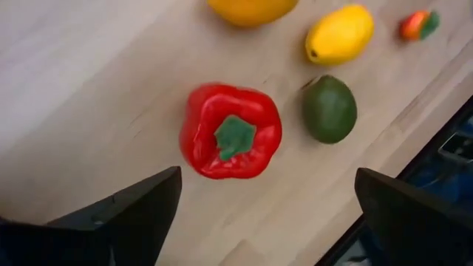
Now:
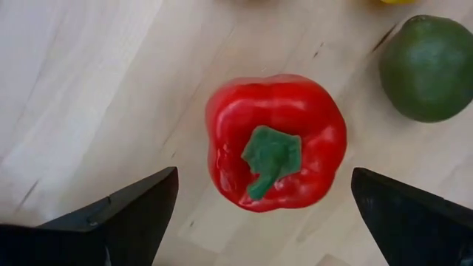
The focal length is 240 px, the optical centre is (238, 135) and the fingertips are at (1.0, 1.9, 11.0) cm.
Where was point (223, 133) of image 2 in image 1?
[205, 115]
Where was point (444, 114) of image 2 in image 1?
[334, 140]
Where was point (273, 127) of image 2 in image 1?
[240, 117]
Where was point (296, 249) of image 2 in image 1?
[221, 233]
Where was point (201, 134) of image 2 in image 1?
[167, 121]
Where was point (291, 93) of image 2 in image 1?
[255, 98]
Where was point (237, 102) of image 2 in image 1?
[219, 96]
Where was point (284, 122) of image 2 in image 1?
[248, 115]
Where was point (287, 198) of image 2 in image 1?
[237, 170]
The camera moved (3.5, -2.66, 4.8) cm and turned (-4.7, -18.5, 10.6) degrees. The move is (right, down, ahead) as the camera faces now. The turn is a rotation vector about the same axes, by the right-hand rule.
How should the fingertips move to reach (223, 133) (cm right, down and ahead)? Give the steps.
Same point in image 1: (205, 115)
Lens distortion: small
Corrected for the turn = (205, 115) rotated by (4.7, 18.5, -10.6) degrees = (278, 94)
Parallax in x = 278 - 223 = 55 px
Pixels from centre = 278 - 238 = 40 px
Depth = (focal length × move right - pixels from centre × move ahead) / parallax = (240 × 3.5 - 40 × 4.8) / 55 = (840 - 192) / 55 = 648 / 55 = 11.8 cm
Right of the camera = (x - centre x) × depth / focal length = (223 - 238) × 11.8 / 240 = -0.7 cm
Down from the camera = (y - centre y) × depth / focal length = (133 - 135) × 11.8 / 240 = -0.1 cm
Offset = (right, down, depth) - fingertips = (-0.7, -0.1, 11.8) - (1.0, 1.9, 11.0) = (-1.7, -2.0, 0.8) cm
Is that point where the fingertips would close? maybe
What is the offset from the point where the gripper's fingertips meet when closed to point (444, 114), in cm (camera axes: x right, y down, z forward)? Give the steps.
Same point in image 1: (334, 140)
Lens distortion: small
Corrected for the turn = (334, 140) rotated by (4.7, 18.5, -10.6) degrees = (439, 89)
Parallax in y = 89 - 114 = -25 px
Pixels from centre = 89 - 135 = -46 px
Depth = (focal length × move down - pixels from centre × move ahead) / parallax = (240 × (-2.66) - (-46) × 4.8) / (-25) = (-638.4 - (-220.8)) / (-25) = -417.6 / (-25) = 16.7 cm
Right of the camera ≈ 14.5 cm
Down from the camera ≈ -1.5 cm
Offset = (right, down, depth) - fingertips = (14.5, -1.5, 16.7) - (1.0, 1.9, 11.0) = (13.5, -3.4, 5.7) cm
Is that point where the fingertips would close? no
